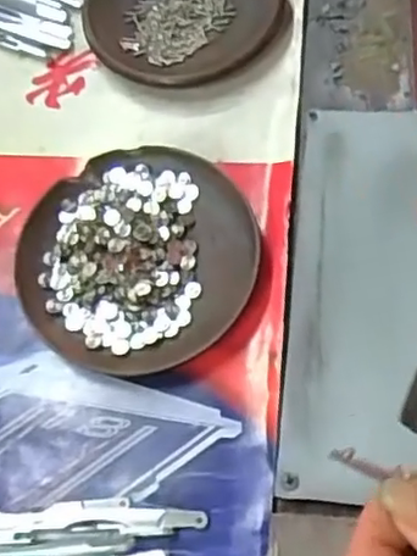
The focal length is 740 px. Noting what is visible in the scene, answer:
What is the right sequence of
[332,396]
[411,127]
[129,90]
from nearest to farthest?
1. [332,396]
2. [411,127]
3. [129,90]

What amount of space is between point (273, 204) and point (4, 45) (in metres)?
0.195

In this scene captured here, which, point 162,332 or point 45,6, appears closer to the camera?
point 162,332

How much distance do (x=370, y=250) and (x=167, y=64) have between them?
0.524 feet

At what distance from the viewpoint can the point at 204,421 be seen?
348 mm

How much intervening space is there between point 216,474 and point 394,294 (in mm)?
115

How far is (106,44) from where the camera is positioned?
16.52 inches

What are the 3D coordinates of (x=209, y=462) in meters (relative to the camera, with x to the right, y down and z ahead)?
(0.001, 0.082, 0.342)

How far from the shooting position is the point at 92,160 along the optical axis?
1.285 feet

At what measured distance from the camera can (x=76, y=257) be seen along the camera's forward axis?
373 millimetres

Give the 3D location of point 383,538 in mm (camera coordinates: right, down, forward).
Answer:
(56, 83, 244)

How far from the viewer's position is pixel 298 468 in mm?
331

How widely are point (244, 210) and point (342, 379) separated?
99 millimetres

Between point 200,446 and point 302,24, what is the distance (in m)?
0.246

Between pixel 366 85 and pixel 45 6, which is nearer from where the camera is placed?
pixel 366 85

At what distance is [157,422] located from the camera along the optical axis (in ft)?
1.154

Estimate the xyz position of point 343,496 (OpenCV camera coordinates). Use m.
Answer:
(0.058, 0.093, 0.323)

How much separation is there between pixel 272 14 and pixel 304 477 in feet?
0.804

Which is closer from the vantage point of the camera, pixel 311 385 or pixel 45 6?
pixel 311 385

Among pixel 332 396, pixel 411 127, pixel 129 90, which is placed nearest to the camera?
pixel 332 396

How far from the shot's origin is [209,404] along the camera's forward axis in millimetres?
352

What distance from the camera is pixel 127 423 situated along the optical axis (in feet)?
1.161

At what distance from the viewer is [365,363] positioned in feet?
1.109
